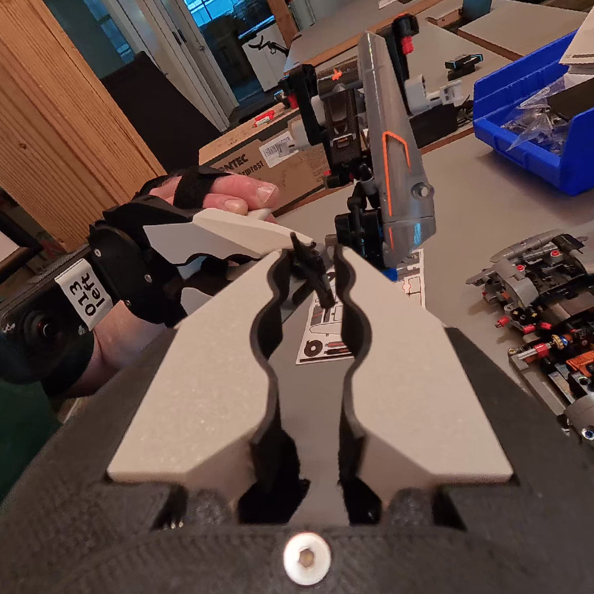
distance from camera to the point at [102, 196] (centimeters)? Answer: 64.2 cm
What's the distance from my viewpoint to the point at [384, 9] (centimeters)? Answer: 171.2 cm
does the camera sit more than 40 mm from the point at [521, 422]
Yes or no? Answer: yes
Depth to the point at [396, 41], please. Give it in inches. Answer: 6.8 in
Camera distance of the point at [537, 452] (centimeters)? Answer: 6.6 cm
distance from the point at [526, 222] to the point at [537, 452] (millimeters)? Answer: 456 mm
